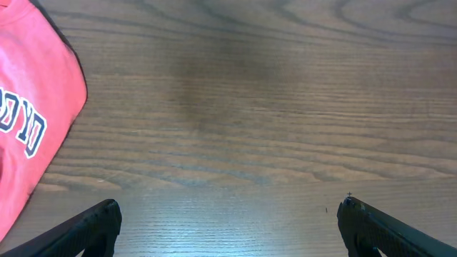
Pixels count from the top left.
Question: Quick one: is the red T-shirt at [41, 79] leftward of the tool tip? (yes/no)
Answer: Yes

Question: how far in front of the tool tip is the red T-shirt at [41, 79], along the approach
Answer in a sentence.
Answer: For the fingertips to be even with the red T-shirt at [41, 79], the arm must advance 193 mm.

